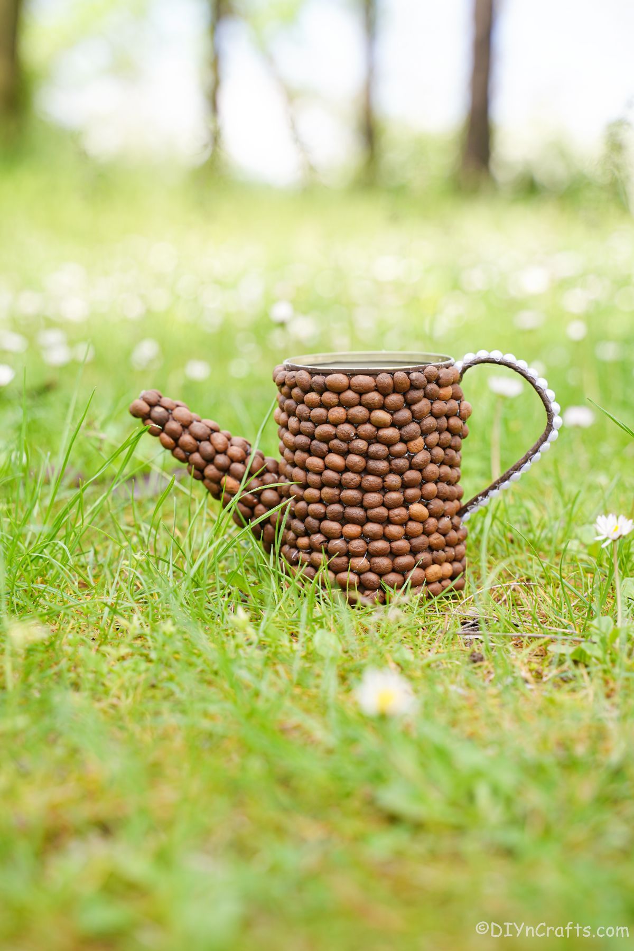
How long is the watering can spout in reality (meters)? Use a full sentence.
The longest side of the watering can spout is approximately 0.09 meters.
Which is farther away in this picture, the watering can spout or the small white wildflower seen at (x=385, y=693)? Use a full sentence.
Out of the watering can spout and the small white wildflower seen at (x=385, y=693), the one further from the camera is the watering can spout.
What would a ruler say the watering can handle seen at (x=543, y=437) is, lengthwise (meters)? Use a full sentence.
The real-world length of the watering can handle seen at (x=543, y=437) comes to approximately 0.08 meters.
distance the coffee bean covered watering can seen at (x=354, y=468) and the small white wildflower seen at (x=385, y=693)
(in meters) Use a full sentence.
The Euclidean distance from the coffee bean covered watering can seen at (x=354, y=468) to the small white wildflower seen at (x=385, y=693) measures 0.13 meters.
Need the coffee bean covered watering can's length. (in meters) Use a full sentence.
The longest measurement of the coffee bean covered watering can is around 0.19 meters.
